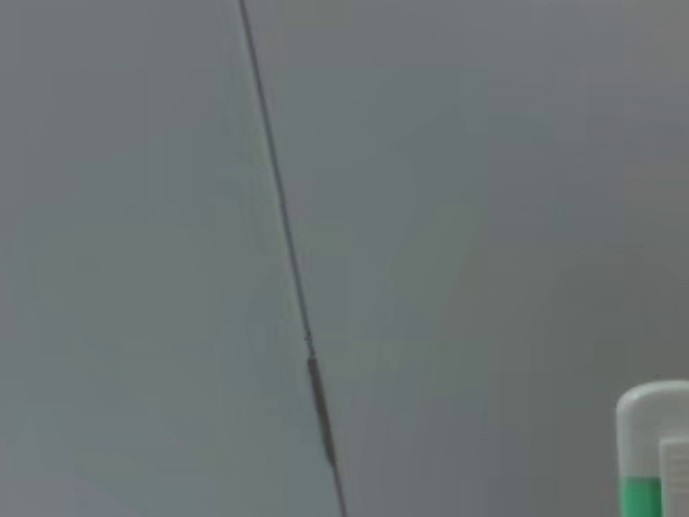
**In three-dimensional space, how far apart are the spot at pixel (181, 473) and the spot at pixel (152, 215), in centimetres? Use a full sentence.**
The spot at pixel (181, 473) and the spot at pixel (152, 215) are 13.0 cm apart.

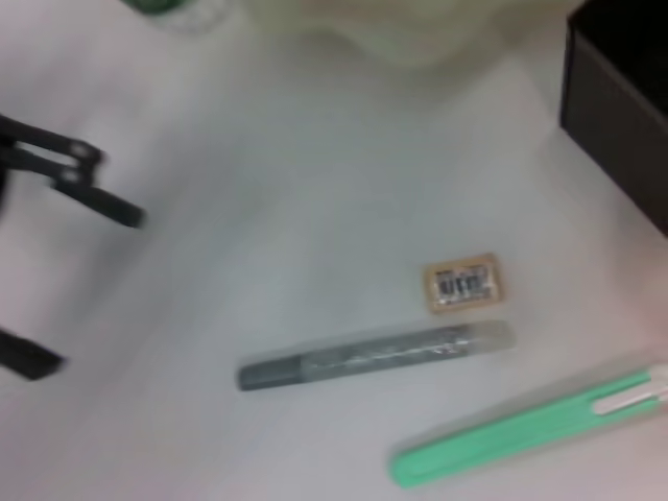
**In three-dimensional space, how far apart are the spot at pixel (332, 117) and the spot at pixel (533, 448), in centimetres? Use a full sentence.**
The spot at pixel (332, 117) and the spot at pixel (533, 448) are 18.4 cm apart.

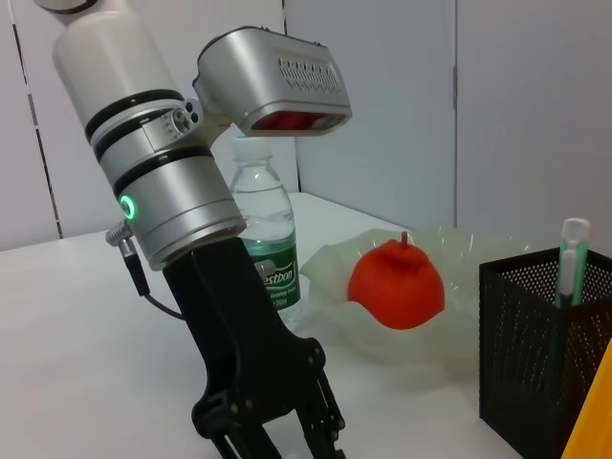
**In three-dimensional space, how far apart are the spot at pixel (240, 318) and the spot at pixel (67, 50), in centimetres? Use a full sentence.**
The spot at pixel (240, 318) and the spot at pixel (67, 50) are 16.2 cm apart.

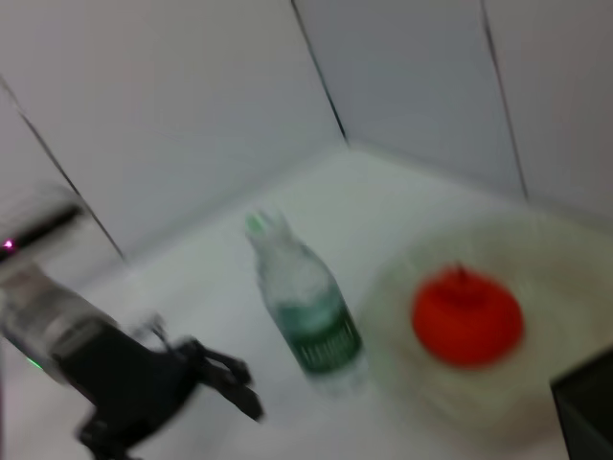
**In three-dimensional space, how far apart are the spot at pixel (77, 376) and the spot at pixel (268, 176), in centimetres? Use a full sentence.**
The spot at pixel (77, 376) and the spot at pixel (268, 176) are 53.5 cm apart.

